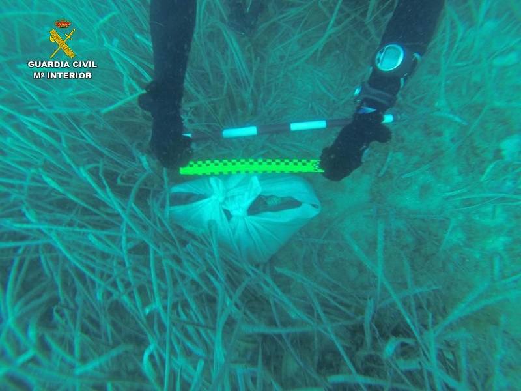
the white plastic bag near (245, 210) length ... 0.44 m
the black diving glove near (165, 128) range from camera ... 0.92 m
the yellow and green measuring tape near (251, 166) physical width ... 0.04 m
